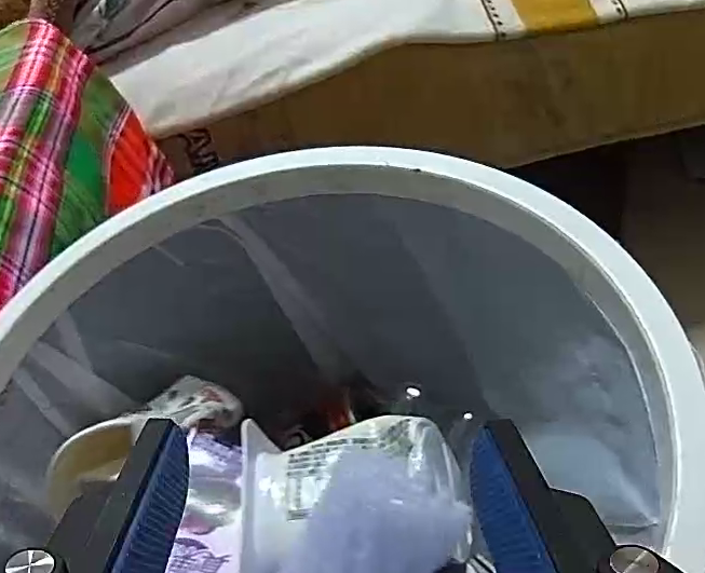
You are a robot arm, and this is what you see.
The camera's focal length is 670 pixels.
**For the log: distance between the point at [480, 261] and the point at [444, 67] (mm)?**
The distance is about 395 millimetres.

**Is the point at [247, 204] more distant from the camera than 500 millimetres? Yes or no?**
no

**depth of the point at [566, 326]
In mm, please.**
The depth is 210 millimetres.

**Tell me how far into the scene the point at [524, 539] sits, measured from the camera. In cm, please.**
It's 8.9 centimetres away.

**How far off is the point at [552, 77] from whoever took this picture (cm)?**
Approximately 59.5 centimetres.

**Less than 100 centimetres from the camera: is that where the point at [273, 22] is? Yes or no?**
yes

